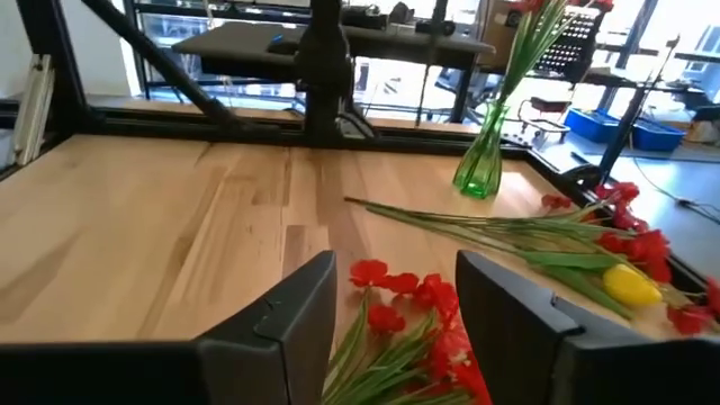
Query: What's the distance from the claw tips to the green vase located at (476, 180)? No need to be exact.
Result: ~0.42 meters.
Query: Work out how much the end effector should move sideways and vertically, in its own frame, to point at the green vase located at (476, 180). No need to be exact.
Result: 0.14 meters right; 0.09 meters down.
